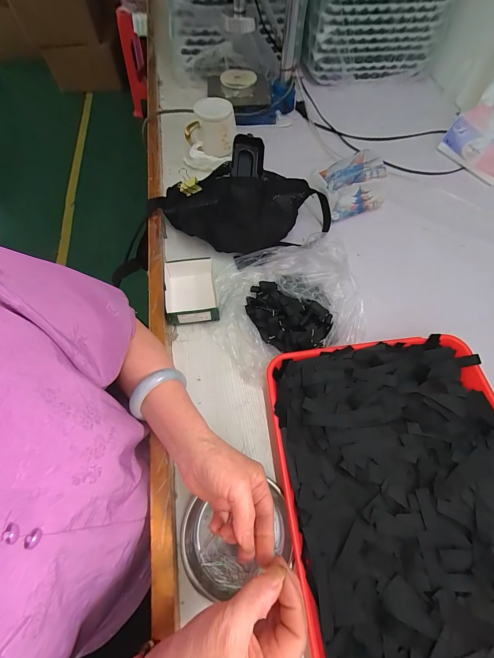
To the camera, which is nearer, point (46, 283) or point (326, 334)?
point (46, 283)

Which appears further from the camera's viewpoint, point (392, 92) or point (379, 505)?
point (392, 92)

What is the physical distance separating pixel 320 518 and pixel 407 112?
1.050 m

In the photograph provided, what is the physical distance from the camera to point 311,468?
1.152ft

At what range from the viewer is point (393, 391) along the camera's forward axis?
396 mm

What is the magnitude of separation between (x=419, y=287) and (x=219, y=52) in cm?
72.4

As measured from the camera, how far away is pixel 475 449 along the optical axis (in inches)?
13.84

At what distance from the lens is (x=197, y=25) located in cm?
66.6

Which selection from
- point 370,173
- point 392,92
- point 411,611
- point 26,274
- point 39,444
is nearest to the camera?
point 39,444

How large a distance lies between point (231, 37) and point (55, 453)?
0.835 m

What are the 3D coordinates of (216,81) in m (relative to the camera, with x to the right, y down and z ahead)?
(-0.074, -0.602, 0.687)

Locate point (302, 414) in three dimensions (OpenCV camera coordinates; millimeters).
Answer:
(73, 113, 374)

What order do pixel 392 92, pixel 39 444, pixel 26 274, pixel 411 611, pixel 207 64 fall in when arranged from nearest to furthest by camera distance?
pixel 39 444 < pixel 26 274 < pixel 411 611 < pixel 207 64 < pixel 392 92

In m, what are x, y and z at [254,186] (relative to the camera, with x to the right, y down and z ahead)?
(0.012, -0.230, 0.455)

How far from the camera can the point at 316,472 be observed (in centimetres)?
35.0

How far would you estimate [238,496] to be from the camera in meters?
0.256

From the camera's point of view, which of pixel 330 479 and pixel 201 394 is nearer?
pixel 330 479

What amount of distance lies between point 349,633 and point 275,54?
1090 millimetres

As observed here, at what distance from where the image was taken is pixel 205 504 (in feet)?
1.154

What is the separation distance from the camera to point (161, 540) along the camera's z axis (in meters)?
0.312

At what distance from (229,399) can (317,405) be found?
125mm

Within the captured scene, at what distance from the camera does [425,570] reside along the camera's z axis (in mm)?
301

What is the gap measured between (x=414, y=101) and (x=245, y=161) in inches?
26.01
